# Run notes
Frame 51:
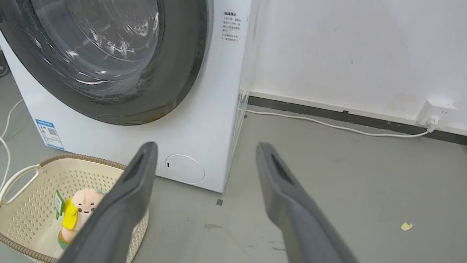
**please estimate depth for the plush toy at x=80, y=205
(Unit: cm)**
46.7 centimetres

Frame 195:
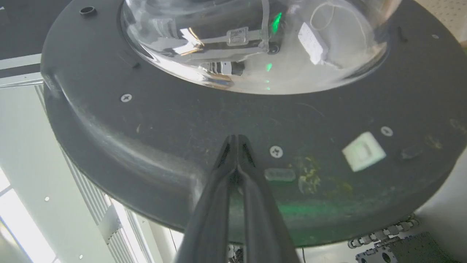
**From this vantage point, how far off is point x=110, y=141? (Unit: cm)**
12.5 centimetres

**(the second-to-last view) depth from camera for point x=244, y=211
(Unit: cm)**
68.9 centimetres

